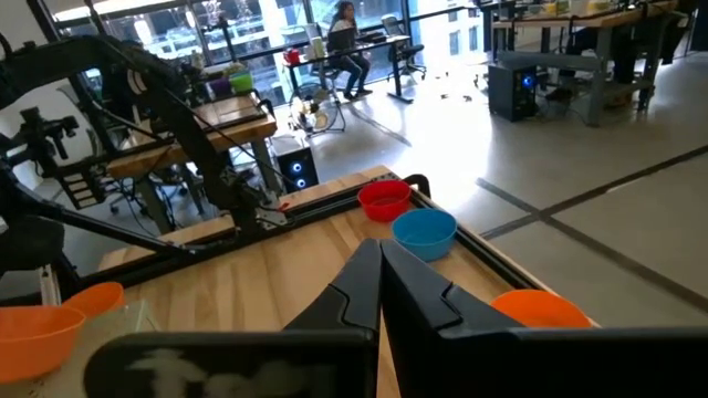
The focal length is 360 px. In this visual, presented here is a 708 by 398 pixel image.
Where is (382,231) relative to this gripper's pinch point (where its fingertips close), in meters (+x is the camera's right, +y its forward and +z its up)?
(0.051, 0.647, -0.055)

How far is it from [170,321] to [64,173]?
142.0 cm

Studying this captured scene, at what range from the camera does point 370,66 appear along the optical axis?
4.855m

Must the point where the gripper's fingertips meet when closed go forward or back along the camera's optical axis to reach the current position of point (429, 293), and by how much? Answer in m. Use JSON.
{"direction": "back", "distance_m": 0.037}

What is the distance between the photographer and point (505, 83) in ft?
11.380

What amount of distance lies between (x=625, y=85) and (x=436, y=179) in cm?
207.6

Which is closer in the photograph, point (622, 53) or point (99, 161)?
point (99, 161)

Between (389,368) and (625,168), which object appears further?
(625,168)

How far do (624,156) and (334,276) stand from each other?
2.765 meters

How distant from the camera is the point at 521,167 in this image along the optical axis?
2.689 meters

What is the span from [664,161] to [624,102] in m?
1.310

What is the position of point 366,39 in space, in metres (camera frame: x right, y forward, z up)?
(0.180, 4.627, 2.022)

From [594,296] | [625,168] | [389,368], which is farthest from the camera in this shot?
[625,168]

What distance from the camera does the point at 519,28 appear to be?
11.403ft

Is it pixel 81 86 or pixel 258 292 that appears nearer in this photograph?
pixel 258 292

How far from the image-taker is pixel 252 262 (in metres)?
0.743

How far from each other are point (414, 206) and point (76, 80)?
1.685 metres

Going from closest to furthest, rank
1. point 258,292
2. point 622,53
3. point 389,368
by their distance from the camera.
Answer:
point 389,368 < point 258,292 < point 622,53

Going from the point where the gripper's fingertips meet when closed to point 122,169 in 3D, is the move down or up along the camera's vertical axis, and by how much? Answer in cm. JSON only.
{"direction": "up", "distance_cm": 13.6}

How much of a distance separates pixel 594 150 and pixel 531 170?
539 mm

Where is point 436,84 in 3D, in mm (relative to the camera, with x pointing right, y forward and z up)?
(1189, 5119, 1591)

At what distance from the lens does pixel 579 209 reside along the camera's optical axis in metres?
2.115

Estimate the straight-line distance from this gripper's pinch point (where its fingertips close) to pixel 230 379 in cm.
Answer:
7.8

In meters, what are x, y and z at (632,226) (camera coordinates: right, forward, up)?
(1.490, 1.904, -0.158)

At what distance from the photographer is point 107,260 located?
84.7 cm

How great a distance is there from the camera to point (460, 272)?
0.606 meters

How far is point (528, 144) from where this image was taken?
3.007 meters
